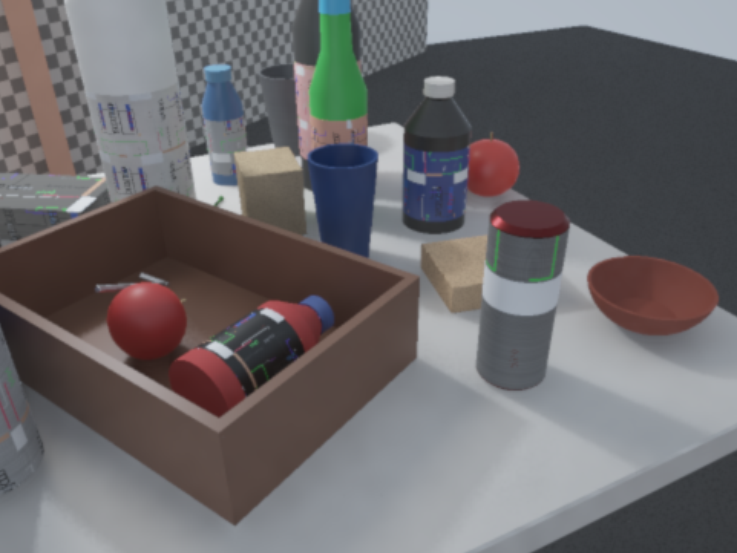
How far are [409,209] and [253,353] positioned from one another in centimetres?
32.0

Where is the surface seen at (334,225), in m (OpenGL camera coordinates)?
(-0.032, 0.048, -0.630)

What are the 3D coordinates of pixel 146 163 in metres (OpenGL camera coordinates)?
(-0.218, 0.111, -0.661)

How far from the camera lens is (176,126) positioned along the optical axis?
0.671 m

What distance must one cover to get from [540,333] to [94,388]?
11.83 inches

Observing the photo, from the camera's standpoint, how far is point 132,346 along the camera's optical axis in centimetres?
49.8

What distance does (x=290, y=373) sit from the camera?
15.62 inches

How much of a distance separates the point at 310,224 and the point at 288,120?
0.215 meters

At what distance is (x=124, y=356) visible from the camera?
1.744ft

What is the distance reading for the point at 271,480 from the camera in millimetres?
410

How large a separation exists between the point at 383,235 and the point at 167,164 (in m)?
0.232

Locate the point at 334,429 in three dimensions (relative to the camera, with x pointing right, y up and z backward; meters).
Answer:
(-0.023, -0.105, -0.456)

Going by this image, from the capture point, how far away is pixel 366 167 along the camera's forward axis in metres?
0.603

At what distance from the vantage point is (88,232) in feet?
1.939

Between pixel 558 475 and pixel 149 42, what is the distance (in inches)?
19.95

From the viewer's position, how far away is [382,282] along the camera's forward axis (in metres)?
0.507

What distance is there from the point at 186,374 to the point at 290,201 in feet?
0.966

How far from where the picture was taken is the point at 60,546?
15.02 inches
